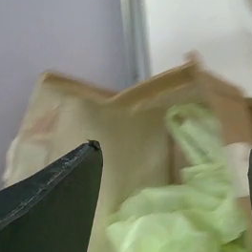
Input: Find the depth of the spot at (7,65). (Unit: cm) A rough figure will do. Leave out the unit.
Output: 43
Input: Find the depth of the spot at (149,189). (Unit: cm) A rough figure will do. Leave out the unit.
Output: 44
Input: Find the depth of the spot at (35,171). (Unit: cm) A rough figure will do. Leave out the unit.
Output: 37
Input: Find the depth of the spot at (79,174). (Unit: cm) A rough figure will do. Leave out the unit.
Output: 13
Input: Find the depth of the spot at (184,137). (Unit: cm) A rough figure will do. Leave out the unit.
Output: 45
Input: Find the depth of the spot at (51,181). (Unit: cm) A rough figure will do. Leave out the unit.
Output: 11
